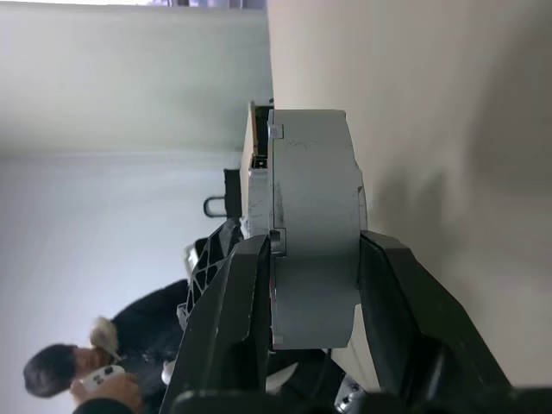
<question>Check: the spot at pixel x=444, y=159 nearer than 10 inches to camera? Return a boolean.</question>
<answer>true</answer>
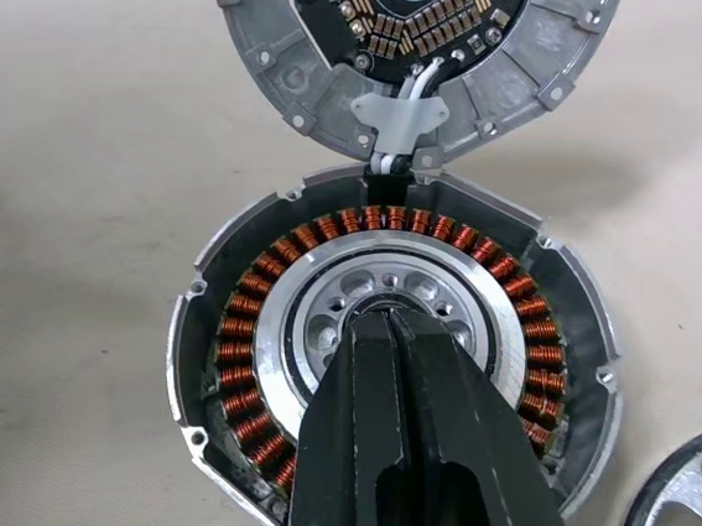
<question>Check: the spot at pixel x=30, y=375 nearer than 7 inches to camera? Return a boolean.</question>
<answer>true</answer>
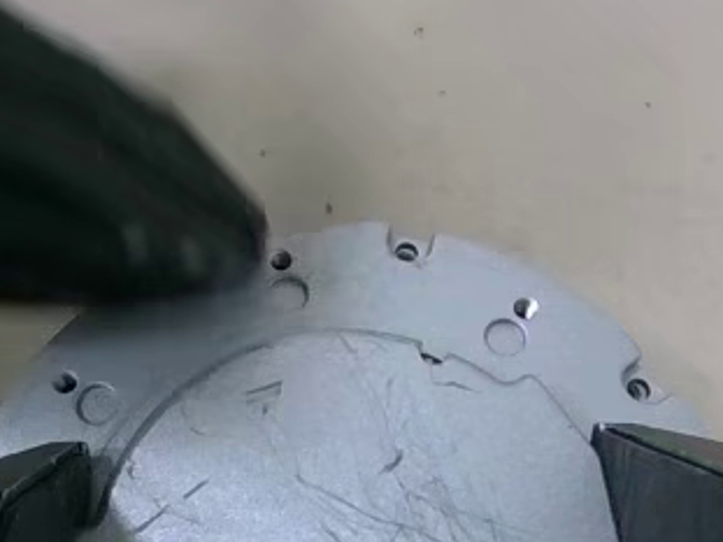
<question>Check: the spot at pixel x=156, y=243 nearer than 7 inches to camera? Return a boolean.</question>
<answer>true</answer>
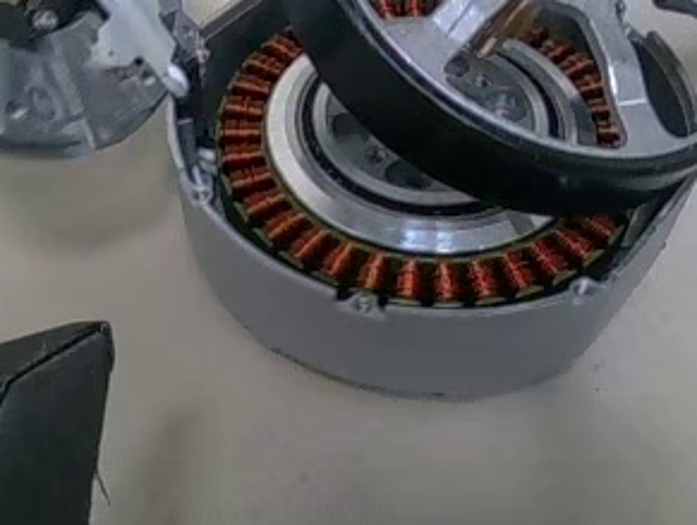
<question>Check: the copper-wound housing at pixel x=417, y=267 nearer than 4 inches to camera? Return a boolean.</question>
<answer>false</answer>
